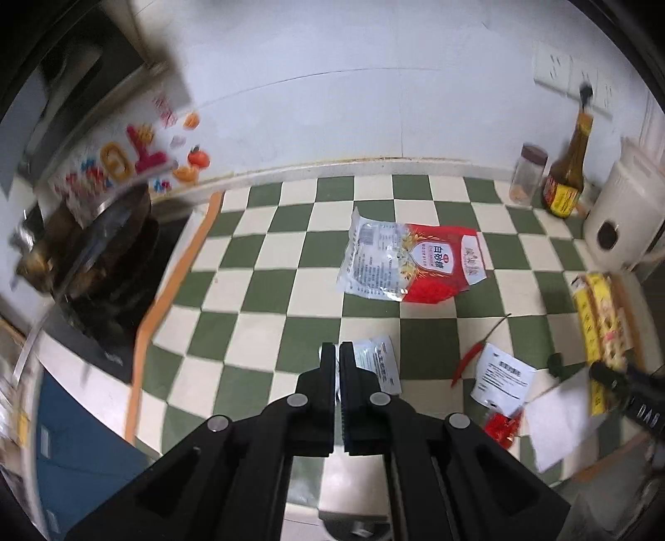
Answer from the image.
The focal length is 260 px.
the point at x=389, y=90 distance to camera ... 388 mm
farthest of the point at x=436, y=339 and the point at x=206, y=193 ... the point at x=206, y=193
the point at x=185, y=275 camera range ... 444 mm
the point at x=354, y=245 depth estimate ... 429 mm
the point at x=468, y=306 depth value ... 332 mm
